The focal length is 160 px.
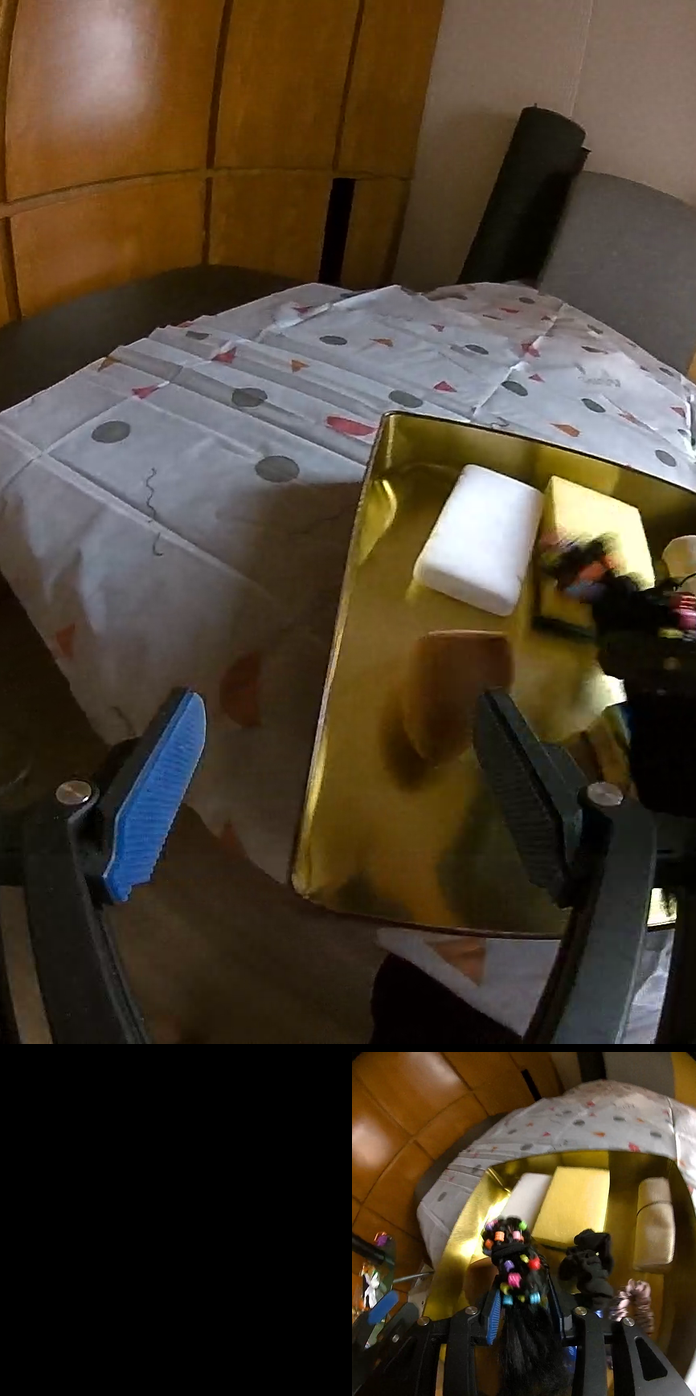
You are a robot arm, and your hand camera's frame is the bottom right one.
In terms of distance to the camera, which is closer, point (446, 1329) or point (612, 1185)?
point (446, 1329)

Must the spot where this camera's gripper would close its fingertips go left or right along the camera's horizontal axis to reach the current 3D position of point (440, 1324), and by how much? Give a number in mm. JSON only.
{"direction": "left", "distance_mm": 45}

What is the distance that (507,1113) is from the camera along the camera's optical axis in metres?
0.579

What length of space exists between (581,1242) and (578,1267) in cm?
2.7

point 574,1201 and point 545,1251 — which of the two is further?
point 545,1251

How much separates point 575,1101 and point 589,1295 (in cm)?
55.8

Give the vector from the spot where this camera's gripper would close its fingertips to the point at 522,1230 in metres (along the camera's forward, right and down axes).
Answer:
(0.002, -0.002, -0.041)

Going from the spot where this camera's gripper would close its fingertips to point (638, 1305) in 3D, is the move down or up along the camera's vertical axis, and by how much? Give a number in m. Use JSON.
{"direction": "down", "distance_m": 0.024}

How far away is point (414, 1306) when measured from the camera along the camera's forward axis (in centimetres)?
10.9

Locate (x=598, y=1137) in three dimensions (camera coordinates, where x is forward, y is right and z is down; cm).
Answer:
(26.0, 14.2, -17.0)

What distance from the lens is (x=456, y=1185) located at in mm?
382

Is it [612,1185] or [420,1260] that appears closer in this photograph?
[612,1185]

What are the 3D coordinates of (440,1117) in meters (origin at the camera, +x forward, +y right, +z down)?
(0.588, -0.399, -0.530)

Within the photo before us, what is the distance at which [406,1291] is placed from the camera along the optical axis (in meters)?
0.706

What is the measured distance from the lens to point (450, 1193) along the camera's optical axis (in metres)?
0.370

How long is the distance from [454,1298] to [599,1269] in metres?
0.196

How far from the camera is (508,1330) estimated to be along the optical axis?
79 millimetres

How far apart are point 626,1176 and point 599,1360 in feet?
0.685

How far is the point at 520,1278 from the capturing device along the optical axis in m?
0.090

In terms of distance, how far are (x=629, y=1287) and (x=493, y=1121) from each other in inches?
28.70

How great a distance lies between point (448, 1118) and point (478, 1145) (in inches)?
15.39

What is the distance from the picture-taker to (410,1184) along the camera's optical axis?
63.3 centimetres

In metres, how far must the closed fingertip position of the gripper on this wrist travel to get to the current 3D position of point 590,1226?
0.080

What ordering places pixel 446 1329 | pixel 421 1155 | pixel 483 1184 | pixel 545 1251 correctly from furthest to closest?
pixel 421 1155 → pixel 483 1184 → pixel 545 1251 → pixel 446 1329

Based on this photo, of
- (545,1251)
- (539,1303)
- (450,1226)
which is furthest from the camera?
(450,1226)

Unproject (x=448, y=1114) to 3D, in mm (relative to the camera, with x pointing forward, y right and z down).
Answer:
(606, -370, -554)

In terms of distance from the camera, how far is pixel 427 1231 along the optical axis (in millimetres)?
339
